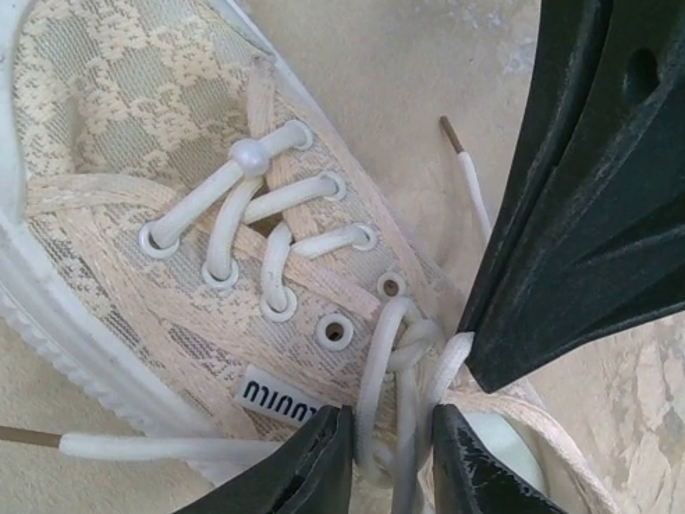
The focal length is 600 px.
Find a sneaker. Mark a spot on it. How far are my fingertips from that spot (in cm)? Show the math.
Where the fingertips would meet: pixel (391, 419), depth ≈ 14.8 cm
Sneaker: pixel (149, 194), depth ≈ 13.8 cm
Ahead = object depth - fingertip depth = 13.8 - 14.8 = -1.0 cm
Right of the fingertips ≈ -5.5 cm
Down from the fingertips ≈ -5.3 cm
Straight-line distance = √(ahead² + right² + down²) = √((-1.0)² + (-5.5)² + (-5.3)²) = 7.7 cm
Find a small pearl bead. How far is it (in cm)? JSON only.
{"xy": [247, 152], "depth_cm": 14.2}
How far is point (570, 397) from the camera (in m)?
0.277
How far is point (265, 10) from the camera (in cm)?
21.1
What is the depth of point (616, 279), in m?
0.141
